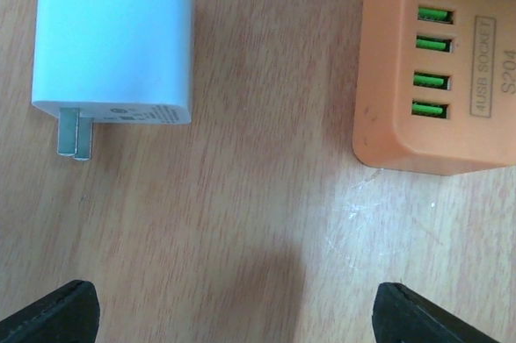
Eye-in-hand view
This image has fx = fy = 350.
Input: Left of the end effector or right of it, where's the orange power strip? Answer in a sentence.
Output: That's right.
Input: quick one: wrist camera frame, up or down for the fingers to point at the orange power strip
Answer in a sentence.
Output: Go up to aim at the orange power strip.
Input: After a 2 cm push forward along its pointing axis, is the end effector still shy of the orange power strip? True or false?
Output: true
